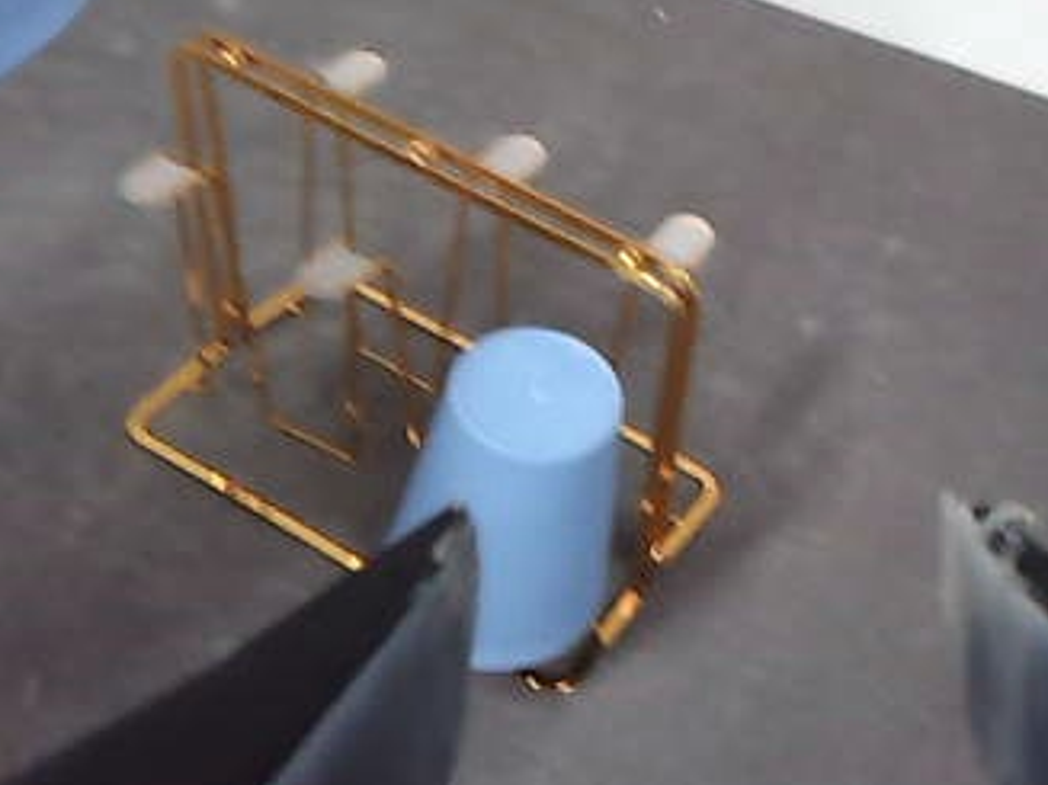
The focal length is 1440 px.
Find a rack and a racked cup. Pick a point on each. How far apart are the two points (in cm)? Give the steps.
Rack: pixel (431, 165), depth ~ 51.7 cm
Racked cup: pixel (517, 498), depth ~ 46.3 cm
Gap in the image plane ~ 11.8 cm
Depth gap = 51.7 - 46.3 = 5.4 cm
Distance = sqrt(gap in the image plane**2 + depth gap**2) = sqrt(11.8**2 + 5.4**2) = 13.0 cm
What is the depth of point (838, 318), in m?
0.727
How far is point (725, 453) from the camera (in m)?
0.653
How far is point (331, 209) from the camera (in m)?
0.729
